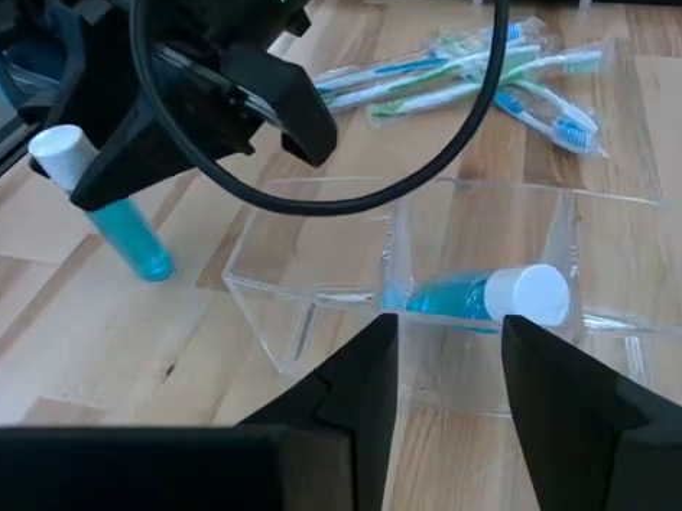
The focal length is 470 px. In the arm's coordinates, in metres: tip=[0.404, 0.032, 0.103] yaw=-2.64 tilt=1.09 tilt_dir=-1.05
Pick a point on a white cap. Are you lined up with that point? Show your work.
White cap: pixel (526, 292)
Spot straight below the gripper: (440, 479)
Gap right in the picture ≈ 0.027 m
Gap up in the picture ≈ 0.030 m
Picture right, in the arm's axes = (cos(yaw), sin(yaw)) = (cos(-2.64), sin(-2.64)) = (-0.877, -0.481)
Picture up, in the arm's axes = (-sin(yaw), cos(yaw)) = (0.481, -0.877)
Move = gap right · picture right + gap up · picture up = 0.027 · (-0.877, -0.481) + 0.030 · (0.481, -0.877) = (-0.009, -0.039) m
Goal = tip + move = (0.404, 0.032) + (-0.009, -0.039) = (0.395, -0.007) m
Distance to move = √((-0.009)² + (-0.039)²) = 0.040 m
Lined up (within 0.02 m)? 0.040 ≥ 0.02, so no
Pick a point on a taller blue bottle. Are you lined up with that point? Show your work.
Taller blue bottle: pixel (61, 147)
Spot straight below the gripper: (440, 479)
Gap right in the picture ≈ -0.161 m
Gap up in the picture ≈ 0.109 m
Picture right, in the arm's axes = (cos(yaw), sin(yaw)) = (cos(-2.64), sin(-2.64)) = (-0.877, -0.481)
Picture up, in the arm's axes = (-sin(yaw), cos(yaw)) = (0.481, -0.877)
Move = gap right · picture right + gap up · picture up = -0.161 · (-0.877, -0.481) + 0.109 · (0.481, -0.877) = (0.194, -0.018) m
Goal = tip + move = (0.404, 0.032) + (0.194, -0.018) = (0.598, 0.014) m
Distance to move = √(0.194² + (-0.018)²) = 0.195 m
Lined up (within 0.02 m)? 0.195 ≥ 0.02, so no
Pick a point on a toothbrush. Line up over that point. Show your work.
Toothbrush: pixel (346, 100)
Spot straight below the gripper: (440, 479)
Gap right in the picture ≈ -0.062 m
Gap up in the picture ≈ 0.274 m
Picture right, in the arm's axes = (cos(yaw), sin(yaw)) = (cos(-2.64), sin(-2.64)) = (-0.877, -0.481)
Picture up, in the arm's axes = (-sin(yaw), cos(yaw)) = (0.481, -0.877)
Move = gap right · picture right + gap up · picture up = -0.062 · (-0.877, -0.481) + 0.274 · (0.481, -0.877) = (0.186, -0.210) m
Goal = tip + move = (0.404, 0.032) + (0.186, -0.210) = (0.590, -0.178) m
Distance to move = √(0.186² + (-0.210)²) = 0.281 m
Lined up already (within 0.02 m)? 0.281 ≥ 0.02, so no
